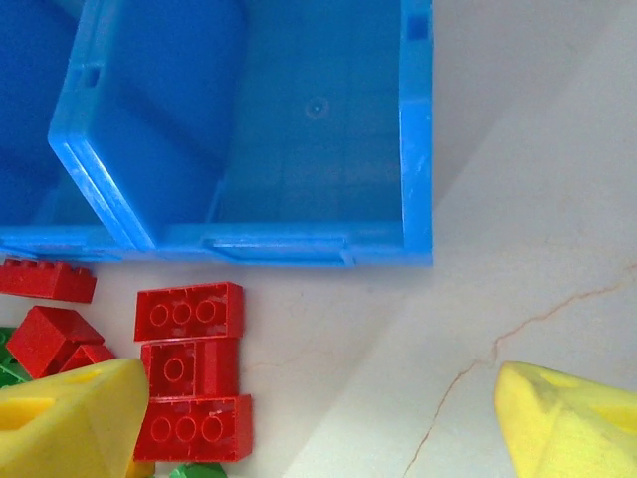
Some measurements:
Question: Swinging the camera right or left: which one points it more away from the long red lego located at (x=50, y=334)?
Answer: Right.

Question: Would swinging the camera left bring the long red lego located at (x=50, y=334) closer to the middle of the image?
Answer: Yes.

